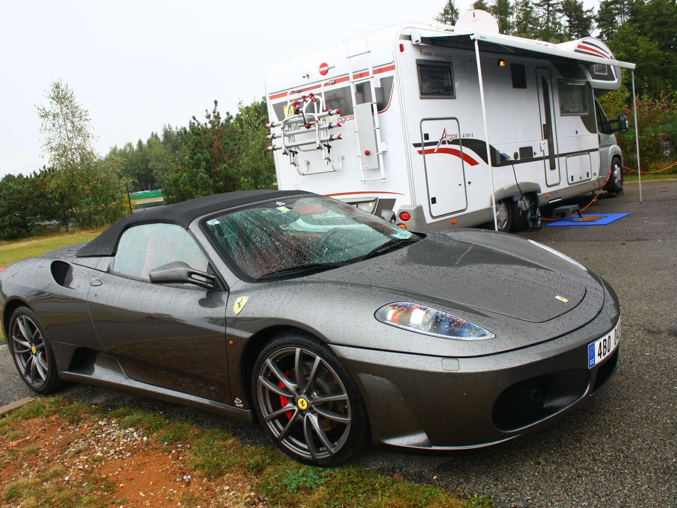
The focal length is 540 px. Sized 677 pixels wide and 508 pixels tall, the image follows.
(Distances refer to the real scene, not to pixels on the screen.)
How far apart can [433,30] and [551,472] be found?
5.99 metres

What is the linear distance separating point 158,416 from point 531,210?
701 centimetres

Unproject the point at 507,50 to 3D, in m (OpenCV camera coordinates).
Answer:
(2.41, -2.90, 7.76)

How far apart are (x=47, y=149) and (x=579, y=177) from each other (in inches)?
1345

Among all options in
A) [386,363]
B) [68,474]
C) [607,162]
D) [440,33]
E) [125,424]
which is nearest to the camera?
[386,363]

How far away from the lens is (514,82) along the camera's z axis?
27.5 ft

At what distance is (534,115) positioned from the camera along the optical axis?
878 centimetres

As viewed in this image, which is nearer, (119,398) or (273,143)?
(119,398)

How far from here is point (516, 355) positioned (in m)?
2.16

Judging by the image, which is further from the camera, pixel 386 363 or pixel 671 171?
pixel 671 171

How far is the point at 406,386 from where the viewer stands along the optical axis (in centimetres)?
219

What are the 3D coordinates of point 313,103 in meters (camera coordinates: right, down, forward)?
(-0.35, -2.10, 7.53)

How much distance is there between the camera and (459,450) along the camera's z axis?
2198mm

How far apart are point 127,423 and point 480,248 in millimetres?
2427

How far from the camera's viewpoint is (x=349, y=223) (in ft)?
11.8

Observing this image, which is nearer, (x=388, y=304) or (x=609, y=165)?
(x=388, y=304)

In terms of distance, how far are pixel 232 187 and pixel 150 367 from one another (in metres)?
24.5

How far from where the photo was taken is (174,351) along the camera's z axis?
2952 mm

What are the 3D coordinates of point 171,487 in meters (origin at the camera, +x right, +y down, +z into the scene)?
(-0.79, 1.11, 2.56)

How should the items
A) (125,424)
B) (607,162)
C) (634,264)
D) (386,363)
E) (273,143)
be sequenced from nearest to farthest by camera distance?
(386,363) → (125,424) → (634,264) → (273,143) → (607,162)

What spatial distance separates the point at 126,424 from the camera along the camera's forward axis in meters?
3.33

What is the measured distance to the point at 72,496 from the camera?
2.61 meters

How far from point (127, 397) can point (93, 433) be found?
1.89 ft
